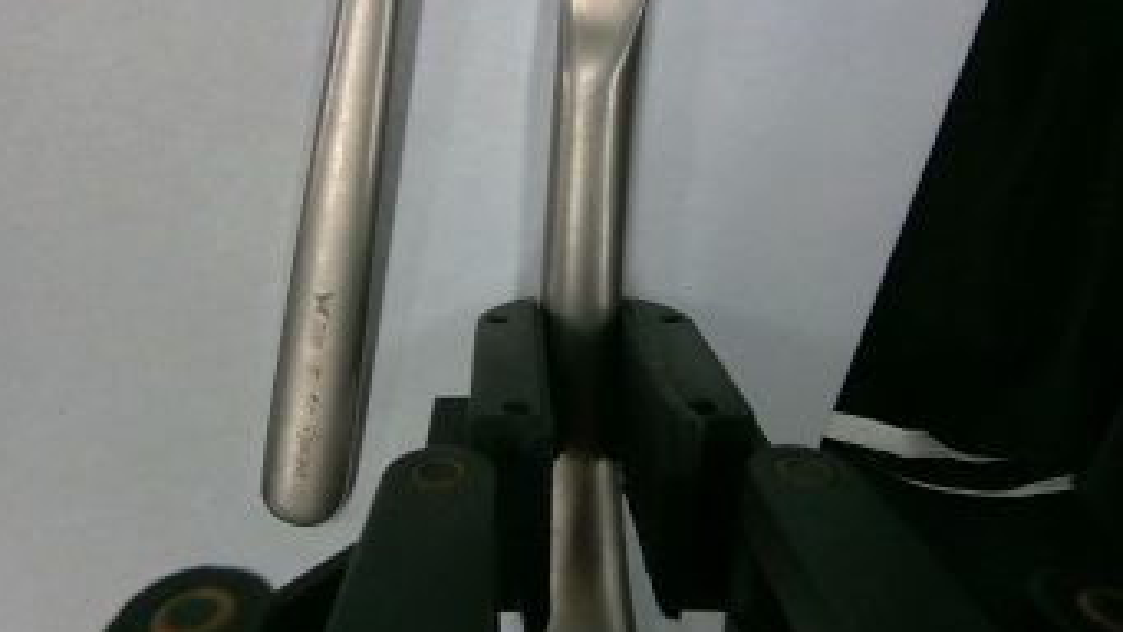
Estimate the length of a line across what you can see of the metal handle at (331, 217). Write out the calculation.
Physical size ≈ 1.1 cm
Edges: (302, 214), (374, 222)
Size in pixels = √((374 - 302)² + (222 - 214)²) = 72 px
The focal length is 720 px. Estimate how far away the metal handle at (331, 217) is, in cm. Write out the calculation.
Depth = focal length · physical size / size in pixels = 720 · 1.1 / 72 = 11.0 cm
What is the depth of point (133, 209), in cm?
10.7
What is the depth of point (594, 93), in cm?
10.0
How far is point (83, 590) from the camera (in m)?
0.120
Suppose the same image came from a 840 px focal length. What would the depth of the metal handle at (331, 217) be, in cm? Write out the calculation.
Depth = focal length · physical size / size in pixels = 840 · 1.1 / 72 = 12.8 cm
